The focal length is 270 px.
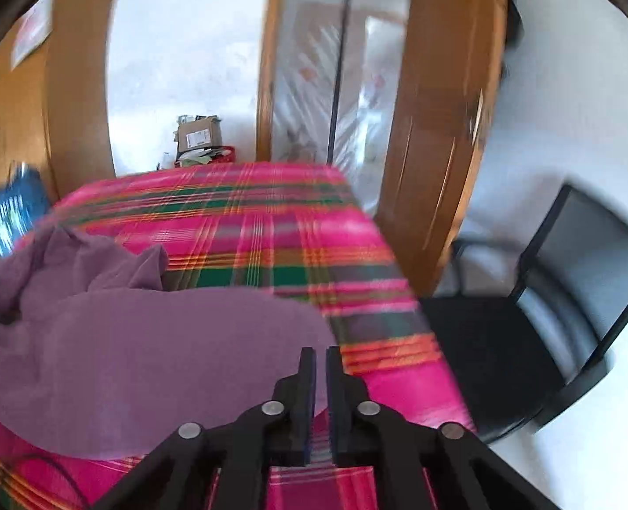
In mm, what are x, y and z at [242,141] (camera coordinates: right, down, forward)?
(-394, -633, 1365)

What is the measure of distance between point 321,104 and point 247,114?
511 millimetres

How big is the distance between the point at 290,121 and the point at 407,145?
2.398 feet

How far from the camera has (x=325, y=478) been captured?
0.387 feet

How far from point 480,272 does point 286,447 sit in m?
1.215

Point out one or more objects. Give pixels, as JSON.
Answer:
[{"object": "black chair", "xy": [558, 318]}]

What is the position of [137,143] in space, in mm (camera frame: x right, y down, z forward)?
(-1037, -691, 1252)

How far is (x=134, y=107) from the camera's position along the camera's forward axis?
1.130 meters

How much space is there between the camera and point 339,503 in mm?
104

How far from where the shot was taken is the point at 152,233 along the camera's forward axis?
34.2 centimetres

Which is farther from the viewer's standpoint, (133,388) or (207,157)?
(207,157)

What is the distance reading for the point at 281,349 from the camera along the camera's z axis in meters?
0.163

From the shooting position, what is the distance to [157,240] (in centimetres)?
32.4

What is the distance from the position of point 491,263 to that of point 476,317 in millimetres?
444

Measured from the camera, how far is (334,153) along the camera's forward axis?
1.736 metres

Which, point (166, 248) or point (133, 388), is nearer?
point (133, 388)

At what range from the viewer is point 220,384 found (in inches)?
5.25
